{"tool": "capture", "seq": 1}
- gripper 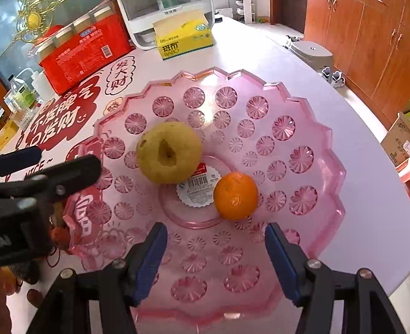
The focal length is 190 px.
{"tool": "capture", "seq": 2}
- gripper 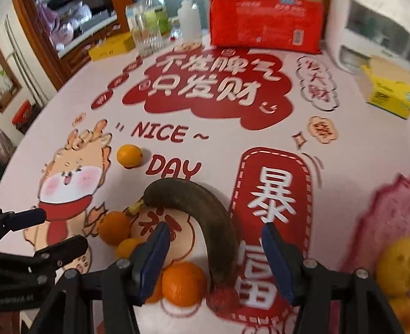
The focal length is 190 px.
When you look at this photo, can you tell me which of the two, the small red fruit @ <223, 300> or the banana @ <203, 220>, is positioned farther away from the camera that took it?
The farther one is the banana.

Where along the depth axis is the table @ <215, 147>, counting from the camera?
0.250 meters or so.

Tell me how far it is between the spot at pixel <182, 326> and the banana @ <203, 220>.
Looks like 0.117 meters.

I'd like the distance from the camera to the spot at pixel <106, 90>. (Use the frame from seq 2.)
Around 0.384 meters.

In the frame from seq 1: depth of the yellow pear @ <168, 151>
Its depth is about 0.190 meters.

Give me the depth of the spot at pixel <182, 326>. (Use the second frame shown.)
0.142 meters, roughly.

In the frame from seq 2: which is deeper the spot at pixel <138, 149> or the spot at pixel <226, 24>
The spot at pixel <226, 24> is deeper.

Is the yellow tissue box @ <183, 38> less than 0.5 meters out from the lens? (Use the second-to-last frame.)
yes

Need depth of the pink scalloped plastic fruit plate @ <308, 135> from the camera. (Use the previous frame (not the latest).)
Looks like 0.167 meters.

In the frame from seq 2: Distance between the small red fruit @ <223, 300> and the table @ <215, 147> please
Roughly 0.180 meters.

